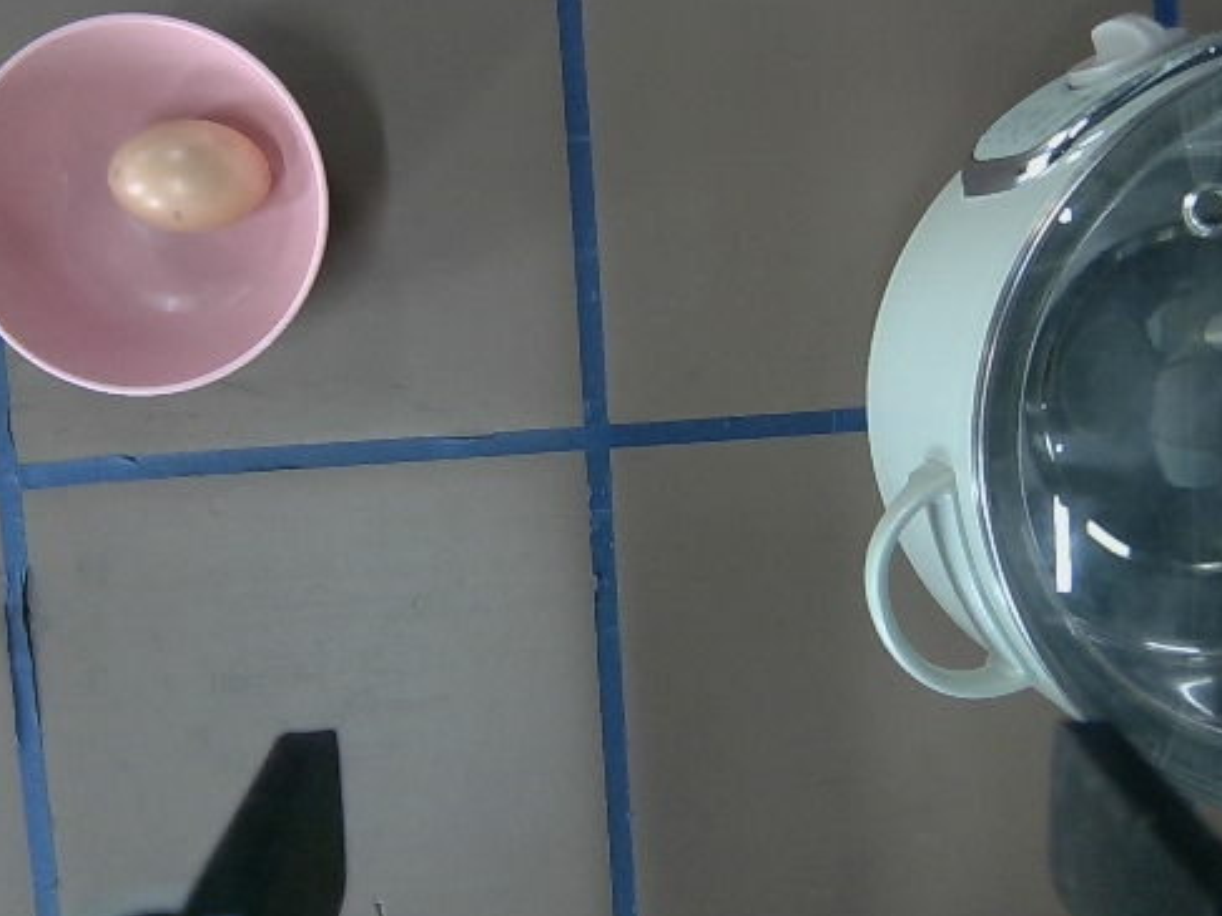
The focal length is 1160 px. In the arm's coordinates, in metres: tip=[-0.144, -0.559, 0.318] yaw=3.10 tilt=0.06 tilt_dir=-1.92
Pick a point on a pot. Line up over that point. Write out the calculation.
Pot: pixel (1132, 357)
Spot straight below the gripper: (614, 434)
Gap right in the image ≈ 0.190 m
Gap up in the image ≈ 0.033 m
Image right, in the arm's axes = (cos(yaw), sin(yaw)) = (cos(3.10), sin(3.10)) = (-0.999, 0.042)
Image up, in the arm's axes = (-sin(yaw), cos(yaw)) = (-0.042, -0.999)
Move = gap right * image right + gap up * image up = 0.190 * (-0.999, 0.042) + 0.033 * (-0.042, -0.999) = (-0.191, -0.025) m
Target = tip + move = (-0.144, -0.559) + (-0.191, -0.025) = (-0.335, -0.584) m
Length of the move = sqrt((-0.191)^2 + (-0.025)^2) = 0.193 m
Lined up before the move (within 0.02 m)? 0.193 >= 0.02, so no
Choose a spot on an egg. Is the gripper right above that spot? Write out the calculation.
Egg: pixel (184, 174)
Spot straight below the gripper: (614, 434)
Gap right in the image ≈ -0.158 m
Gap up in the image ≈ 0.104 m
Image right, in the arm's axes = (cos(yaw), sin(yaw)) = (cos(3.10), sin(3.10)) = (-0.999, 0.042)
Image up, in the arm's axes = (-sin(yaw), cos(yaw)) = (-0.042, -0.999)
Move = gap right * image right + gap up * image up = -0.158 * (-0.999, 0.042) + 0.104 * (-0.042, -0.999) = (0.153, -0.111) m
Target = tip + move = (-0.144, -0.559) + (0.153, -0.111) = (0.009, -0.670) m
Length of the move = sqrt(0.153^2 + (-0.111)^2) = 0.189 m
Lined up (within 0.02 m)? 0.189 >= 0.02, so no
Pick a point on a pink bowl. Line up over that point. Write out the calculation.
Pink bowl: pixel (114, 304)
Spot straight below the gripper: (614, 434)
Gap right in the image ≈ -0.195 m
Gap up in the image ≈ 0.056 m
Image right, in the arm's axes = (cos(yaw), sin(yaw)) = (cos(3.10), sin(3.10)) = (-0.999, 0.042)
Image up, in the arm's axes = (-sin(yaw), cos(yaw)) = (-0.042, -0.999)
Move = gap right * image right + gap up * image up = -0.195 * (-0.999, 0.042) + 0.056 * (-0.042, -0.999) = (0.192, -0.064) m
Target = tip + move = (-0.144, -0.559) + (0.192, -0.064) = (0.048, -0.623) m
Length of the move = sqrt(0.192^2 + (-0.064)^2) = 0.202 m
Lined up before the move (within 0.02 m)? 0.202 >= 0.02, so no
